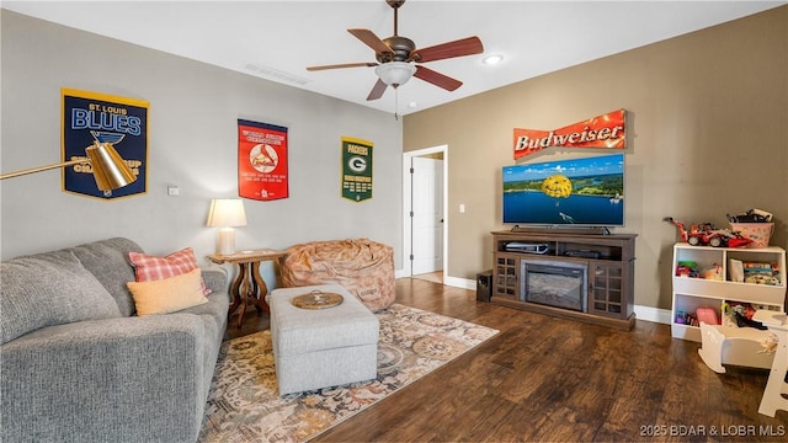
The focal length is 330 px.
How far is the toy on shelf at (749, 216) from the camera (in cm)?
262.7
